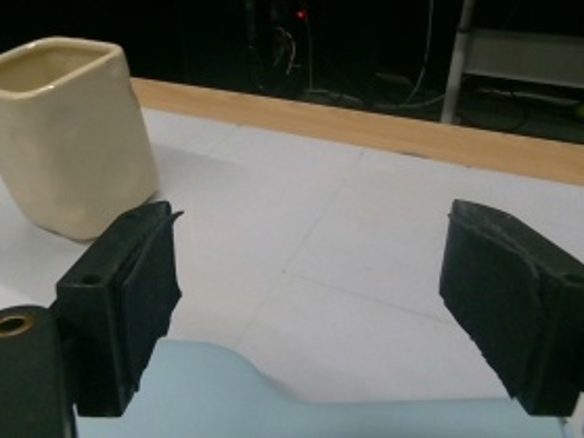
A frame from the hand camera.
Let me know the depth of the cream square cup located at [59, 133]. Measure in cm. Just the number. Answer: 24.5
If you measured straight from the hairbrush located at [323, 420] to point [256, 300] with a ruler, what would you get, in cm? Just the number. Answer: 9.4
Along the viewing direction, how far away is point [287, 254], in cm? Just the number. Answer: 27.9
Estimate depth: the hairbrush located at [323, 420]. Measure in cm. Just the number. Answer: 16.8
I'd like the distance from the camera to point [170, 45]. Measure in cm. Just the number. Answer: 155.0
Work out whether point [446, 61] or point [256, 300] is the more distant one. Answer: point [446, 61]
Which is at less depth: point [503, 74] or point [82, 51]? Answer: point [82, 51]
